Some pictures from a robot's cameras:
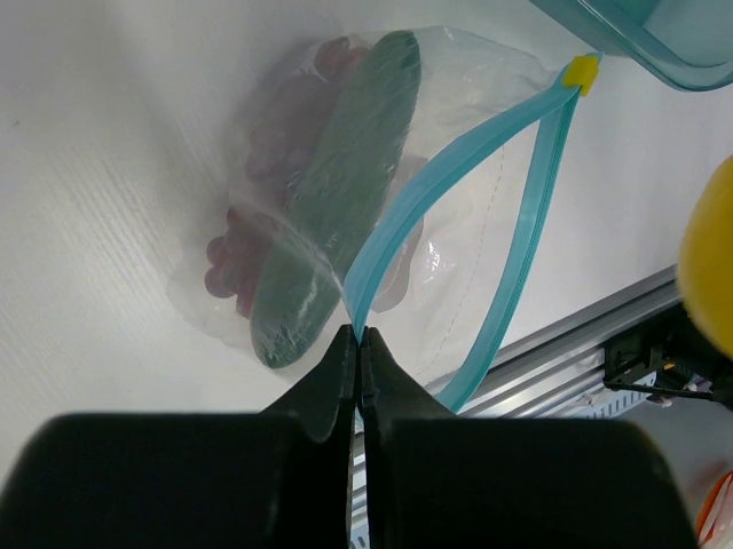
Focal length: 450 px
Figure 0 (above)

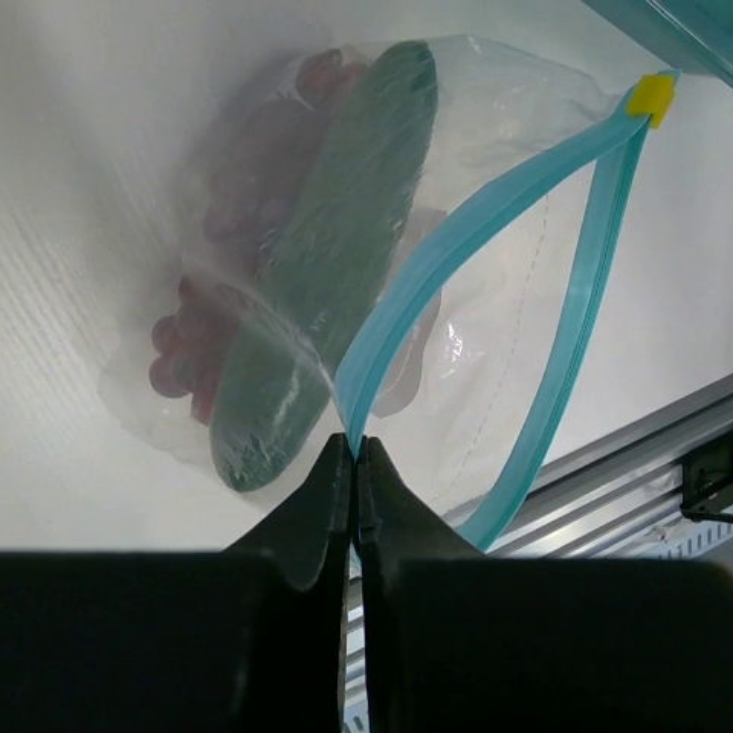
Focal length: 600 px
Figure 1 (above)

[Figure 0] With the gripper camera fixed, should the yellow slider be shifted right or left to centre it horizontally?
Left
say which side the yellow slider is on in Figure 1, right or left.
Right
